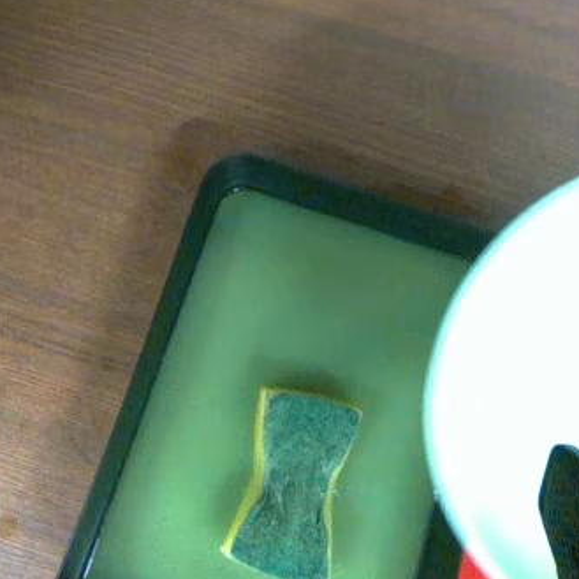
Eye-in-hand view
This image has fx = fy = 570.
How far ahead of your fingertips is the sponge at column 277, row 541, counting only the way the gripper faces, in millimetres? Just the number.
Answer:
135
